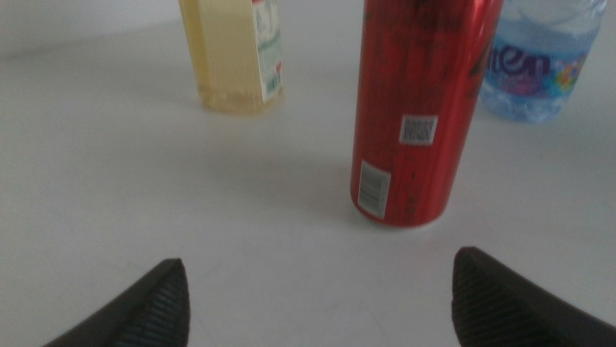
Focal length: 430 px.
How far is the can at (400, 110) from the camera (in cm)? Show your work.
True span ≈ 5.3 cm
Opposite edges: (357, 107), (472, 115)
Apparent span = √((472 - 357)² + (115 - 107)²) = 115 px
Distance from the camera = focal length × true span / apparent span = 430 × 5.3 / 115 = 19.8 cm
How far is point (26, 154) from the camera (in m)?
0.30
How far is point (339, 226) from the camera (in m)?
0.25
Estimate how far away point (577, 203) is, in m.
0.26
